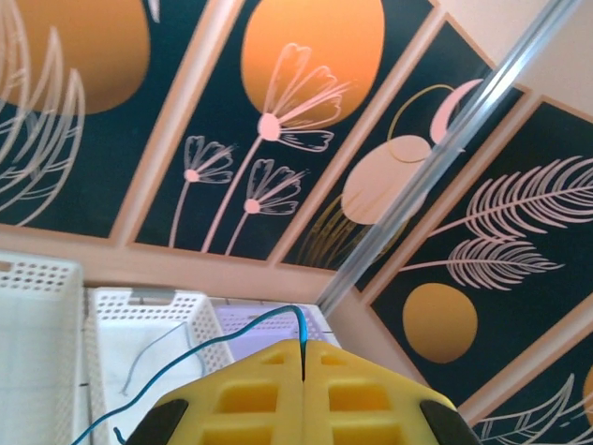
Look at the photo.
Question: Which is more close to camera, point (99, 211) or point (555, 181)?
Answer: point (99, 211)

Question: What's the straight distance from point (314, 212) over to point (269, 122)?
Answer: around 26.3 cm

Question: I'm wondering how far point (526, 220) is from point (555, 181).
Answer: around 8.9 cm

